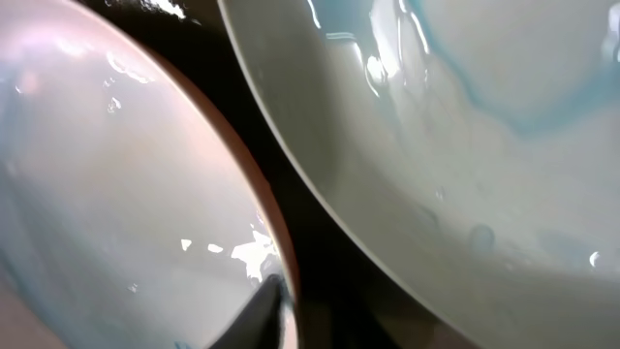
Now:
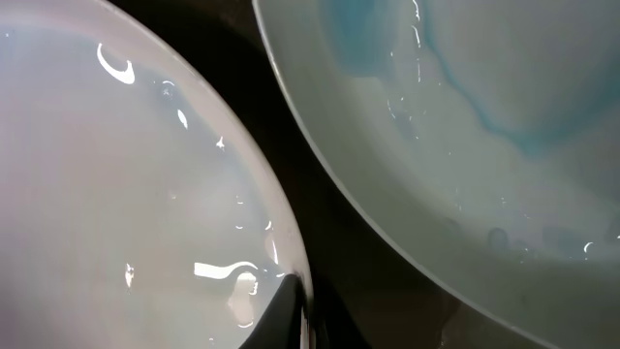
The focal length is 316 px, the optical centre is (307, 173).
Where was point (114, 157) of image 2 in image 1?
[119, 120]
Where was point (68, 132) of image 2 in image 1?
[83, 94]
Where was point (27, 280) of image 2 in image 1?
[57, 227]
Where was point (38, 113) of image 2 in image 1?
[61, 75]
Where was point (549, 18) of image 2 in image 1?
out of view
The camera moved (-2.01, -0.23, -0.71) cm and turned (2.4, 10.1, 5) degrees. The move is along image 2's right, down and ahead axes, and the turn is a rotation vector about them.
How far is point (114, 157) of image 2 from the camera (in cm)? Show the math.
Match in image 1: (119, 120)
Lens distortion: small
With the camera's turn undone = (119, 120) rotated by (-2.4, -10.1, -5) degrees = (31, 149)
Disparity in x = 31 - 114 = -83 px
Pixels from centre = 31 - 307 = -276 px
Depth = (focal length · move right - pixels from centre · move ahead) / disparity = (316 · (-2.01) - (-276) · (-0.71)) / (-83) = (-635.16 - 195.96) / (-83) = -831.12 / (-83) = 10.0 cm
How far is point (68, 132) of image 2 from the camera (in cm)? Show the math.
Match in image 1: (83, 94)
Lens distortion: small
With the camera's turn undone = (83, 94) rotated by (-2.4, -10.1, -5) degrees = (-18, 122)
Disparity in x = -18 - 68 = -86 px
Pixels from centre = -18 - 307 = -325 px
Depth = (focal length · move right - pixels from centre · move ahead) / disparity = (316 · (-2.01) - (-325) · (-0.71)) / (-86) = (-635.16 - 230.75) / (-86) = -865.91 / (-86) = 10.1 cm
